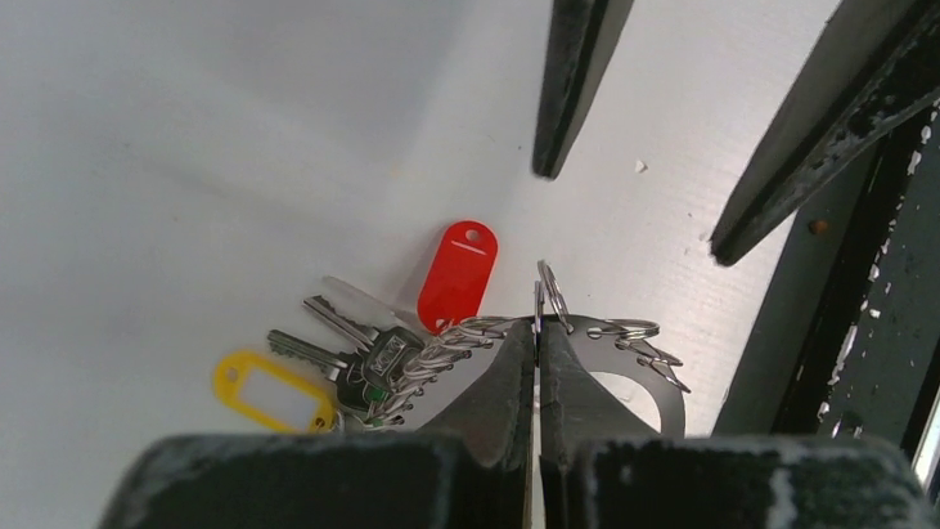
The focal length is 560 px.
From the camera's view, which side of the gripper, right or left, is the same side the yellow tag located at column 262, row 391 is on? left
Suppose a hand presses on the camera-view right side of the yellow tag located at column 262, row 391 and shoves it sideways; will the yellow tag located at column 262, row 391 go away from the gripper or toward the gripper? away from the gripper
